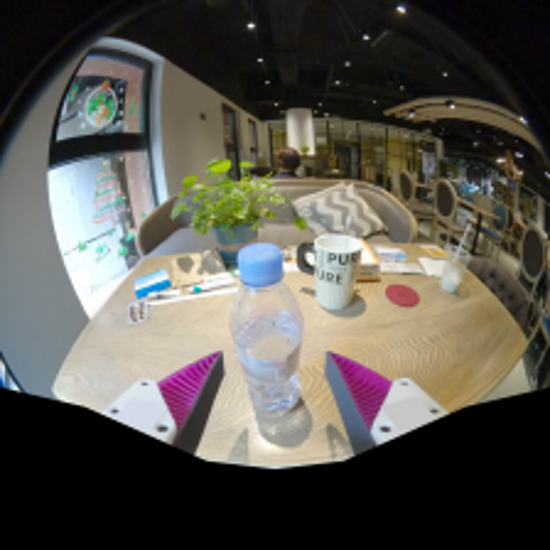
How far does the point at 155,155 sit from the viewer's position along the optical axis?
1449mm

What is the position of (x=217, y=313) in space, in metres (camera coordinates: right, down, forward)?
(-0.122, 0.081, 0.426)

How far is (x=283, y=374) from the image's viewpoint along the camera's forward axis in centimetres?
17.1

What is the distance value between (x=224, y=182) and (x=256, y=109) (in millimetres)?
5562

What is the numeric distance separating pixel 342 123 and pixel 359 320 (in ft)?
21.565

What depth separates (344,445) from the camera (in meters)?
0.184

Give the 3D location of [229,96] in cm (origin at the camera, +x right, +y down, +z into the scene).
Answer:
(-86.4, -326.5, 284.3)

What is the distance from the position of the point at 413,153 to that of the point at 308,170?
4279mm

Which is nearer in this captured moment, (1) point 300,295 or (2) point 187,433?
(2) point 187,433

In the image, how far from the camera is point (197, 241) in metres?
1.321

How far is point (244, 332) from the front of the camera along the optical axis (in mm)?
152

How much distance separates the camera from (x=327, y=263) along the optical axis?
0.368 m

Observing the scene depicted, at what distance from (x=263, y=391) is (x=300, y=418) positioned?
3.82 inches

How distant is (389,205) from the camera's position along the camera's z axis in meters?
1.294

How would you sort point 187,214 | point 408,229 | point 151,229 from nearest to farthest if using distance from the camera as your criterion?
point 408,229, point 151,229, point 187,214

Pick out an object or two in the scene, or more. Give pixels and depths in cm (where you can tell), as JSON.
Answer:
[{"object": "upright water bottle", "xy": [268, 352]}, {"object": "mug", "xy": [332, 268], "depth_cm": 36.7}]

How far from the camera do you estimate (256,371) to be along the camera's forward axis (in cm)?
16.5

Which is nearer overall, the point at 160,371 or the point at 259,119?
the point at 160,371
